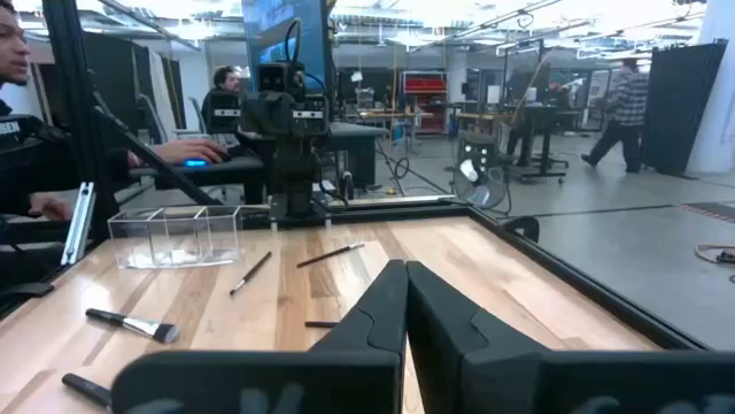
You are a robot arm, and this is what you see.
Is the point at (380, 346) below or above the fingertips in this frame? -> The point at (380, 346) appears below the fingertips in the frame.
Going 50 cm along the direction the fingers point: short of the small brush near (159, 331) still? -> no
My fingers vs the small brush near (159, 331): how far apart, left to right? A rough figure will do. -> Probably 0.24 m left.
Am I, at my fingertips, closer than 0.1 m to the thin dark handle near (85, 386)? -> no
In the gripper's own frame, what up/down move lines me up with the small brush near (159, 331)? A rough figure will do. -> Go 0.21 m down.
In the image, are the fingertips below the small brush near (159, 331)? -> No.
